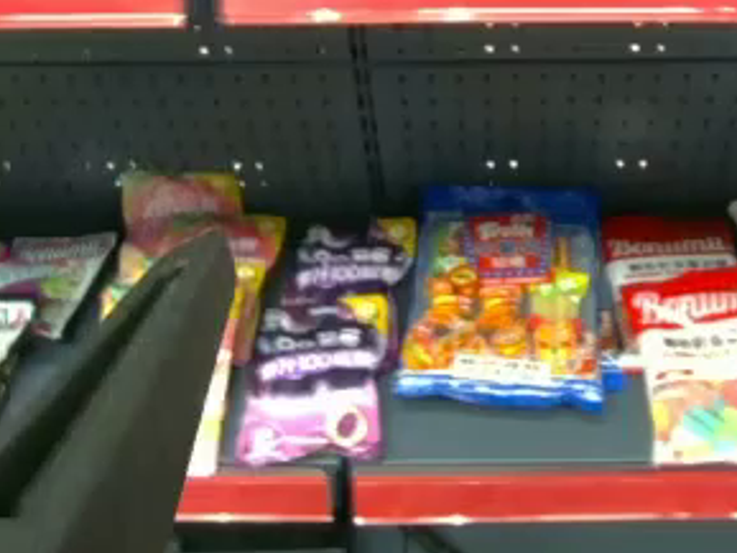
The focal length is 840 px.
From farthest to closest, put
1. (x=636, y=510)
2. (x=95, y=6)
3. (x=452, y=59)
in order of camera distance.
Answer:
(x=452, y=59), (x=636, y=510), (x=95, y=6)

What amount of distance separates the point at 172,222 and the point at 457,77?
299mm

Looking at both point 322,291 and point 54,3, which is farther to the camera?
point 322,291

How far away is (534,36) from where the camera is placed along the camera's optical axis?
66.4 cm

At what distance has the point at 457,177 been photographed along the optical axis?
0.77 meters

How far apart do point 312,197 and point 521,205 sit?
0.652 ft

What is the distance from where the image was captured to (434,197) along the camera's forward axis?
759 millimetres

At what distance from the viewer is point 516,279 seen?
0.68m

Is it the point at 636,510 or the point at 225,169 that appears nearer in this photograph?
the point at 636,510

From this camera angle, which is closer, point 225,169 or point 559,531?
point 225,169

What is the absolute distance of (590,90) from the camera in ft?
2.27

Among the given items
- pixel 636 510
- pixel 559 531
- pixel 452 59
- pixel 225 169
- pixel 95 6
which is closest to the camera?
pixel 95 6

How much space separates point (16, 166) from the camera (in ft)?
2.71

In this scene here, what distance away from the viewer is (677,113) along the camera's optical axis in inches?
27.55

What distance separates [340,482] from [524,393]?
15.0 centimetres

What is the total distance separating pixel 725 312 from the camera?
61.8 cm

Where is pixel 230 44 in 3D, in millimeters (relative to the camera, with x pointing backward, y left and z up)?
(-707, 108, 186)

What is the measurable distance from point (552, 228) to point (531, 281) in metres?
0.07

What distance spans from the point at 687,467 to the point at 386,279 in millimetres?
290

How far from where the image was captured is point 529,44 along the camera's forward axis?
668mm

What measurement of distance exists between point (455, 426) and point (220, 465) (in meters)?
0.17

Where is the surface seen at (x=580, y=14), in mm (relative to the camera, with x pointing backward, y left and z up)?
(-323, -83, 103)

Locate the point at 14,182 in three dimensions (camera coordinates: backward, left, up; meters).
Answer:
(-0.841, 0.324, 0.086)
